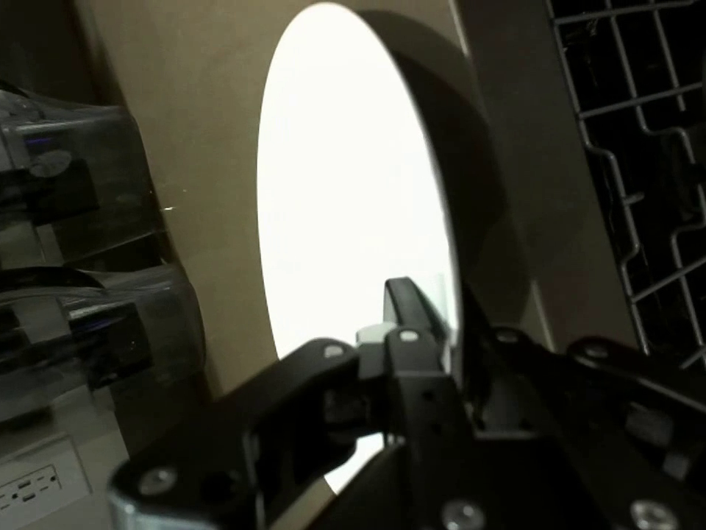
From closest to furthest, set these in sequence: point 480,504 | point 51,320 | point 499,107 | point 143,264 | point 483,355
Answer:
point 480,504, point 483,355, point 499,107, point 51,320, point 143,264

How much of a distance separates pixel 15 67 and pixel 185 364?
1.324 feet

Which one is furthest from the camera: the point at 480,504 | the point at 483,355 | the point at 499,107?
the point at 499,107

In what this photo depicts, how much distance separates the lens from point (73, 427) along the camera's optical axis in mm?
602

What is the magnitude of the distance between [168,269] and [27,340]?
151 millimetres

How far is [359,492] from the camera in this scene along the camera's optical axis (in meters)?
0.085

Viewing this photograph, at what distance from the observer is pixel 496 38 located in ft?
0.563

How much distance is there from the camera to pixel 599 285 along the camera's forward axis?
18.6 cm

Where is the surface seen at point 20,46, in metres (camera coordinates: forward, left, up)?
(0.624, 0.392, 0.259)

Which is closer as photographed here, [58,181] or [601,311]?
[601,311]

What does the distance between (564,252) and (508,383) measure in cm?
8.1

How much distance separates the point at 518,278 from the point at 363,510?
11.3cm

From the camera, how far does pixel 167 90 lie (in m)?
0.457

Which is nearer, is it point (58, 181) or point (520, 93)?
point (520, 93)

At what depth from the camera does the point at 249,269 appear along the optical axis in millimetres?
413

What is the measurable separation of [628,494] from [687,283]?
0.352 m

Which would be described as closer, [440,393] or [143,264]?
[440,393]

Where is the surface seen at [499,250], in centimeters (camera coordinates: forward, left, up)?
(17.9, -4.8, 0.5)

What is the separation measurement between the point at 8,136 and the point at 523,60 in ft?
1.704

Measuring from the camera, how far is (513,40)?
6.89 inches

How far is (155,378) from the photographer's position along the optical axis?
60.1cm

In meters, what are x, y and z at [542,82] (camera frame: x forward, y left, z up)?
(0.180, -0.062, 0.060)

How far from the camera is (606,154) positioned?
0.318 m
